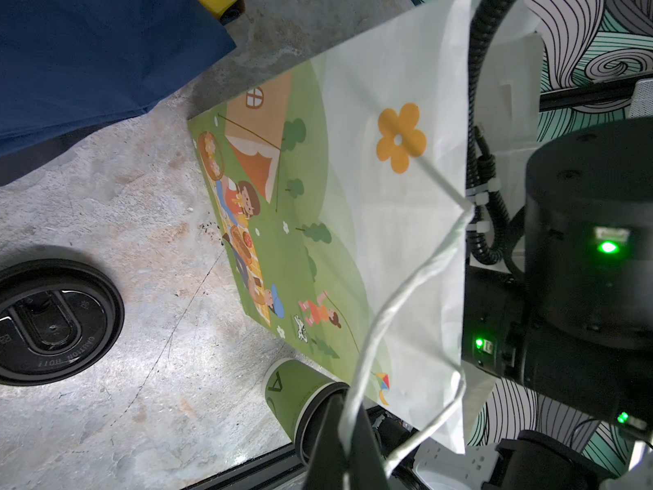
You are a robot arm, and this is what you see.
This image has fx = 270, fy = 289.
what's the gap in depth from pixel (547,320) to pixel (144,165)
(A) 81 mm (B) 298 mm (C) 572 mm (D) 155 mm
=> D
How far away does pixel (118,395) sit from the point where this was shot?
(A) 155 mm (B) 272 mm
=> B
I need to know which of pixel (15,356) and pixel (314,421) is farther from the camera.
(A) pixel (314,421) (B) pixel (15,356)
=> A
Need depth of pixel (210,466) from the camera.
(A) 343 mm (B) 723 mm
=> A
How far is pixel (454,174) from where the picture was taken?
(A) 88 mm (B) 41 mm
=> A
